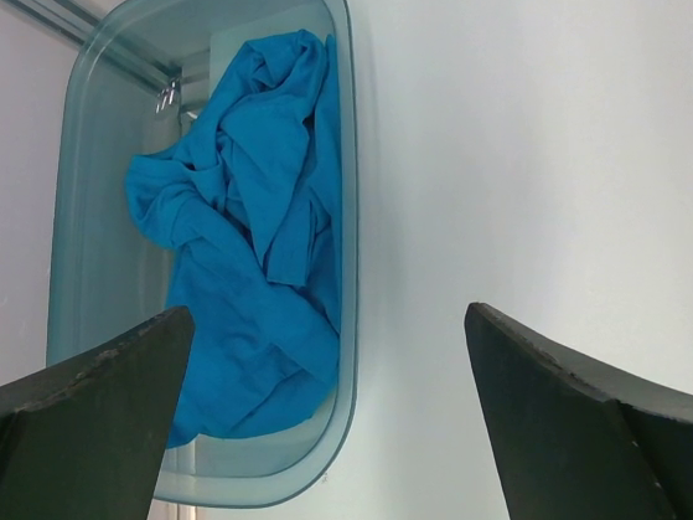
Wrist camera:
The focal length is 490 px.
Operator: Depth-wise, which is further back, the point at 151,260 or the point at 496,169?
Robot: the point at 151,260
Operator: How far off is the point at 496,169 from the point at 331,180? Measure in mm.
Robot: about 117 mm
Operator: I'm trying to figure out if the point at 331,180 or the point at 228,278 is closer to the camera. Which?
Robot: the point at 331,180
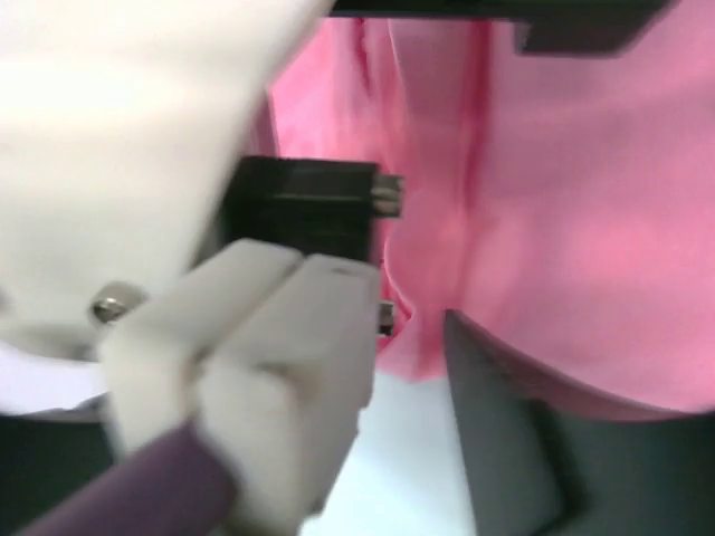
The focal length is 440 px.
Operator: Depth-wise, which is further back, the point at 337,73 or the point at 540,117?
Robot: the point at 337,73
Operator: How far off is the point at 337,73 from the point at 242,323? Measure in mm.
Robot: about 174 mm
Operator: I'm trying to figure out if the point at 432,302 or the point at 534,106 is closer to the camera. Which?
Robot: the point at 534,106
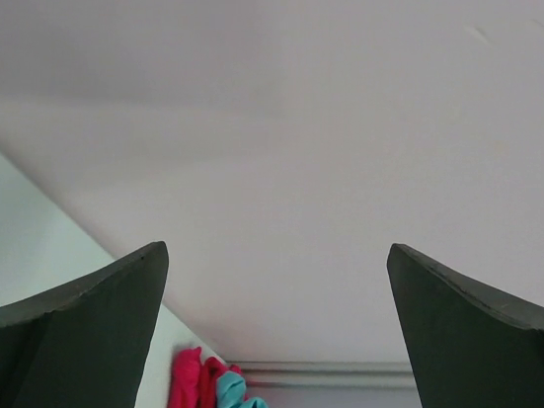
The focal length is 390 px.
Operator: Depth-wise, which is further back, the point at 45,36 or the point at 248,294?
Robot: the point at 248,294
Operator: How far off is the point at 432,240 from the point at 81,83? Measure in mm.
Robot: about 233 mm
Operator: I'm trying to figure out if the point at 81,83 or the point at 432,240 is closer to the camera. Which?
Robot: the point at 81,83
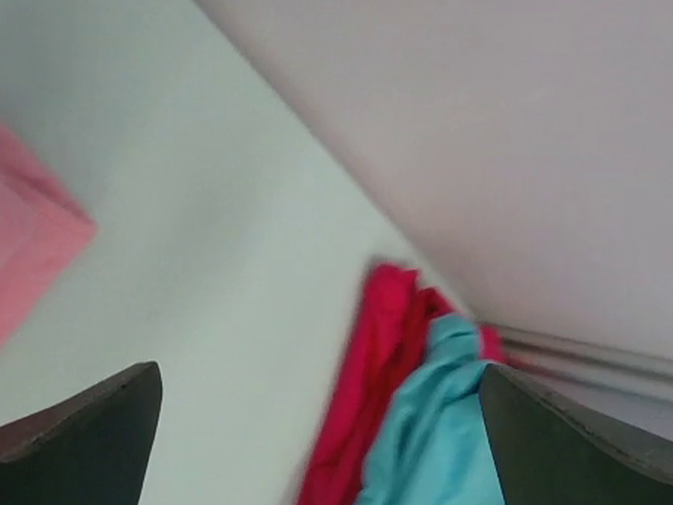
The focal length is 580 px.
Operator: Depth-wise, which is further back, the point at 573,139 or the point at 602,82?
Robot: the point at 573,139
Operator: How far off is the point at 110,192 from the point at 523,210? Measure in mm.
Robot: about 216 mm
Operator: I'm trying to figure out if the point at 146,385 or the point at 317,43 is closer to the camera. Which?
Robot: the point at 146,385
